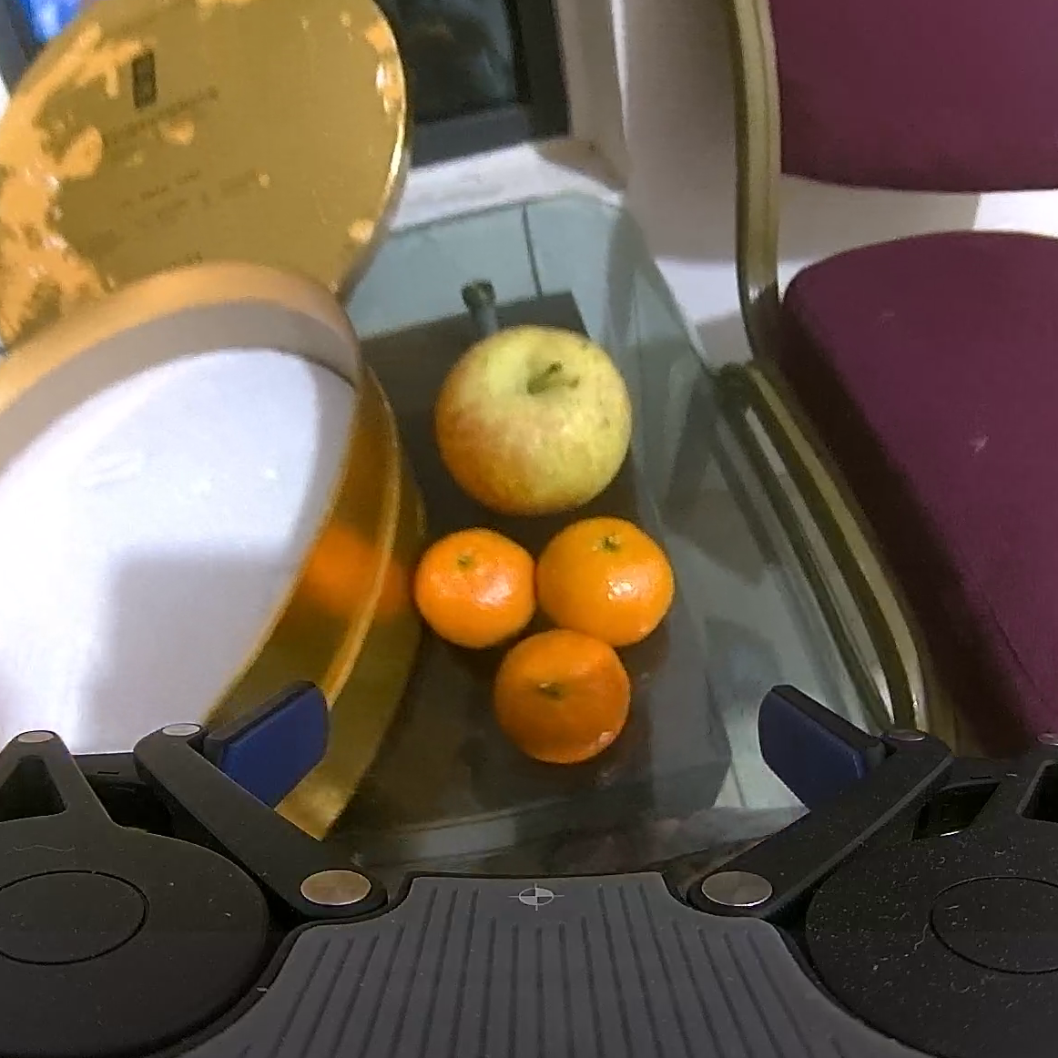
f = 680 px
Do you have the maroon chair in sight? Yes.
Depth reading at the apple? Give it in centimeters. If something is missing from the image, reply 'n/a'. 25cm.
